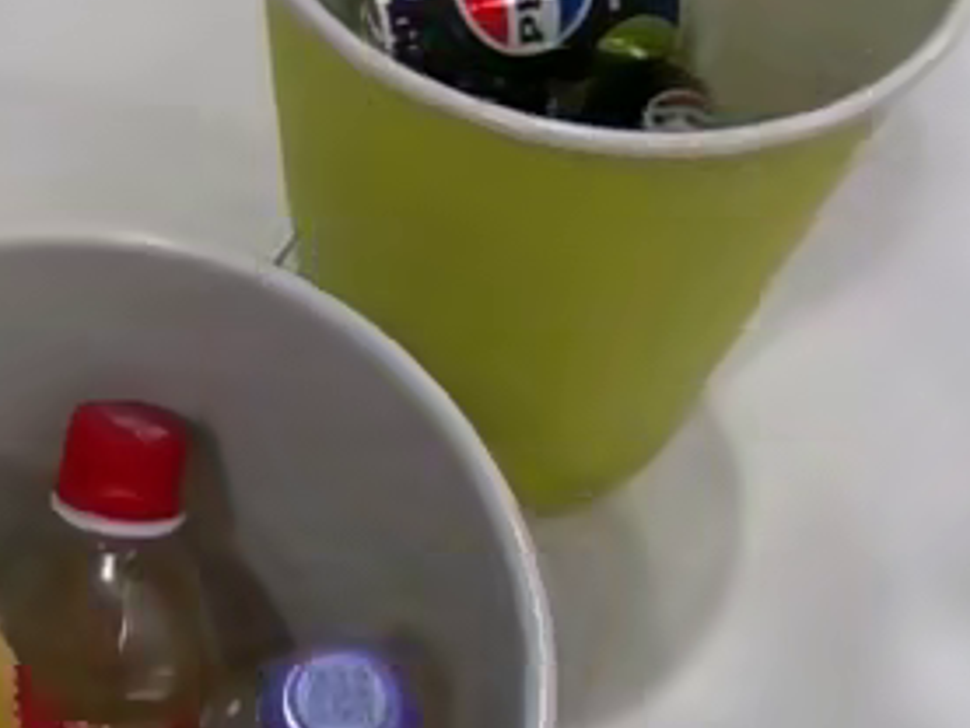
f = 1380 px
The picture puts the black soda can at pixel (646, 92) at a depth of 0.460 m.
